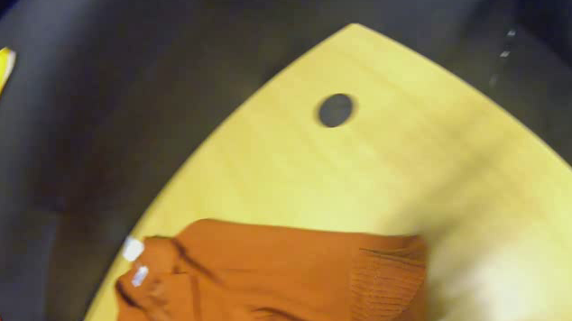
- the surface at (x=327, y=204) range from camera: 32.1 centimeters
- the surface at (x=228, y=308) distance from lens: 31.7 centimeters
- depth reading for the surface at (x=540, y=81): 46.0 centimeters
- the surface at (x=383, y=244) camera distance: 26.5 centimeters
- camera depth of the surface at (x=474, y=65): 54.4 centimeters
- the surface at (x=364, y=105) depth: 35.4 centimeters
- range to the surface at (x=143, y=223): 51.6 centimeters
